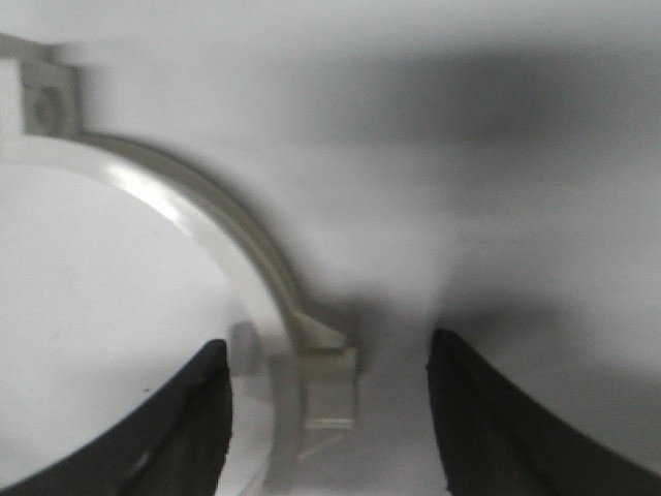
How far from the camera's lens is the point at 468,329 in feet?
0.392

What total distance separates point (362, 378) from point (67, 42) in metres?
0.103

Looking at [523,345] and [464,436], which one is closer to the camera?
[464,436]

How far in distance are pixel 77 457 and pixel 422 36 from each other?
9.8cm

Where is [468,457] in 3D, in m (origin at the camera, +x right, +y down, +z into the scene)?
(0.025, 0.039, 0.091)

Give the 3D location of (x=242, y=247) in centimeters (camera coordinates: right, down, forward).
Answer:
(-1.7, 0.2, 10.4)

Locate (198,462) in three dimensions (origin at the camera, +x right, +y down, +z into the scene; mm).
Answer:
(-22, 39, 89)

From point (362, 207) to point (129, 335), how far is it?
6.6 centimetres

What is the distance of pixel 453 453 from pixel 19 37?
0.124 meters

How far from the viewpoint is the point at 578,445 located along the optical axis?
7.1cm

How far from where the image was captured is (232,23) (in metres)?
0.111

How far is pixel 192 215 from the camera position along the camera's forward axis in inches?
4.00

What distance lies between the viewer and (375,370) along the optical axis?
4.86 inches

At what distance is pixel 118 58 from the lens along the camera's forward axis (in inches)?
4.50

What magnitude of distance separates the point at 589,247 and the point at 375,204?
4.8 centimetres

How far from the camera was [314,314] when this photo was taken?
12.2 centimetres

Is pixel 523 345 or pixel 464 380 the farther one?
pixel 523 345

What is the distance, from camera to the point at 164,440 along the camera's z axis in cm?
7.4

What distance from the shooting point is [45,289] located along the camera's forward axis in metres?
0.127

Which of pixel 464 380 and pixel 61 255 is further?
pixel 61 255

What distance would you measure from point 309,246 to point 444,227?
0.031m
